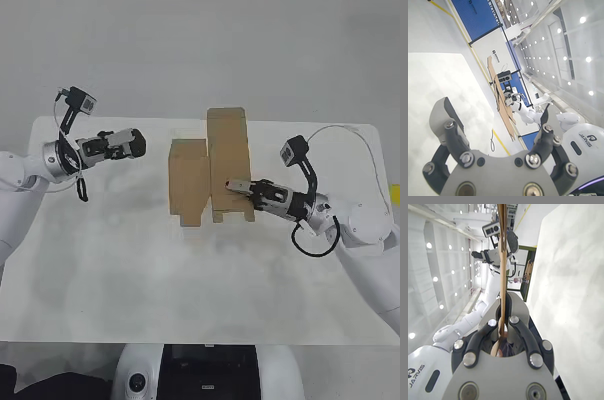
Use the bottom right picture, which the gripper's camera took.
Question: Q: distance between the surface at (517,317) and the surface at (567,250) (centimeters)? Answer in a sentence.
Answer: The straight-line distance between the surface at (517,317) and the surface at (567,250) is 34.9cm.

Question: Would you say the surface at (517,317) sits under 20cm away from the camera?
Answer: yes

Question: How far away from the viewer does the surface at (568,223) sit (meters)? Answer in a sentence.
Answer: Along the camera's viewing axis, the surface at (568,223) is 0.275m out.

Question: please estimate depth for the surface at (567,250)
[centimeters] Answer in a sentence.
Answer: Along the camera's viewing axis, the surface at (567,250) is 28.8cm out.

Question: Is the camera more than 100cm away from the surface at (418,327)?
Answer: yes

